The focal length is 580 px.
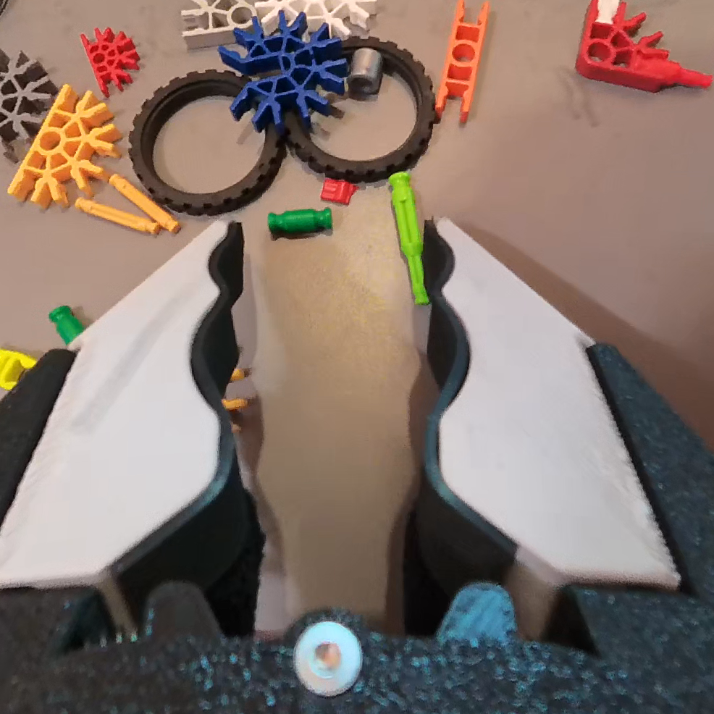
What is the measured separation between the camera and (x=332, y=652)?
0.057 m

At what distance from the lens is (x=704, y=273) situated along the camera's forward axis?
155mm

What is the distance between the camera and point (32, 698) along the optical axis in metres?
0.052

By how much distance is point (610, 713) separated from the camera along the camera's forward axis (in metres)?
0.053

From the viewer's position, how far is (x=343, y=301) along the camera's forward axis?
0.157 m

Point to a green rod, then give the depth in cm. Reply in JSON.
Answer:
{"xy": [409, 238], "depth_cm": 15.4}

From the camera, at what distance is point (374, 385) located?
0.154 metres

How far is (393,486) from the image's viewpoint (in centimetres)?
15.0

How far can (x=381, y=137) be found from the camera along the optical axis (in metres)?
0.164
